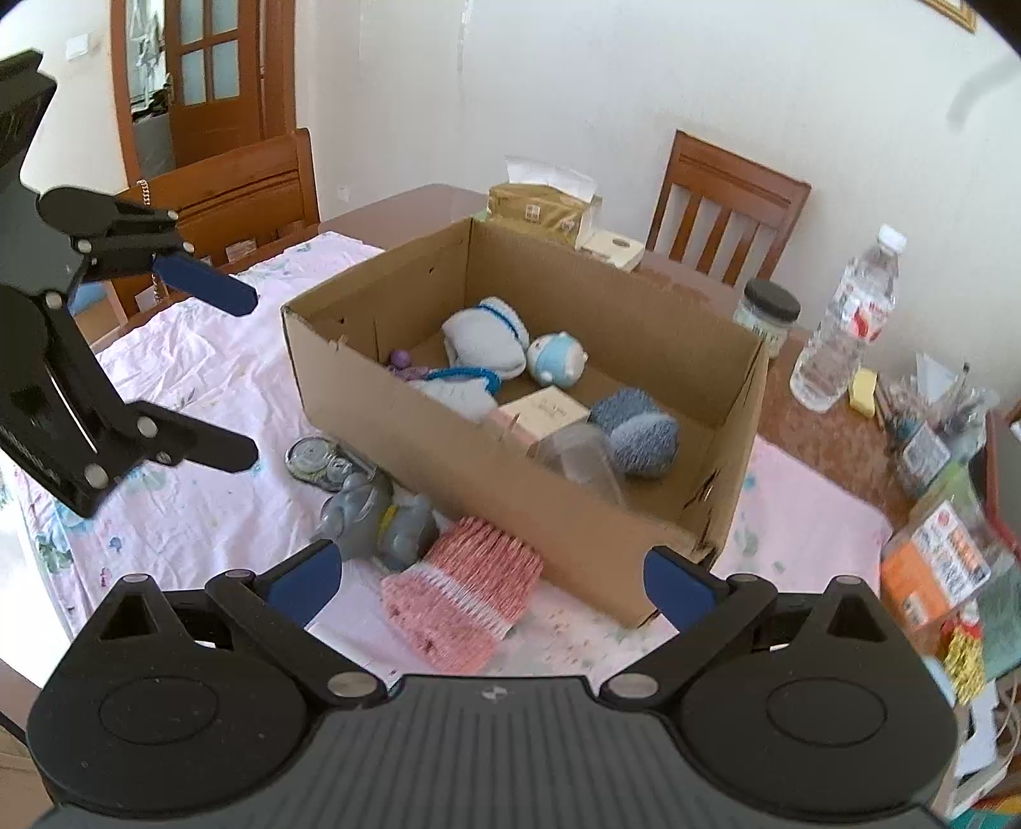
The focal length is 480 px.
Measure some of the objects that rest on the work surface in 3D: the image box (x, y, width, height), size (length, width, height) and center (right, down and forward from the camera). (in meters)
- red striped cloth bundle: [382, 518, 160, 156], [0.080, 0.066, 0.034], [-0.026, 0.101, 0.250] m
- gray plastic toy: [311, 473, 81, 88], [0.070, 0.037, 0.039], [-0.089, 0.058, 0.278] m
- gray plastic toy: [379, 495, 60, 76], [0.037, 0.025, 0.039], [-0.059, 0.075, 0.267] m

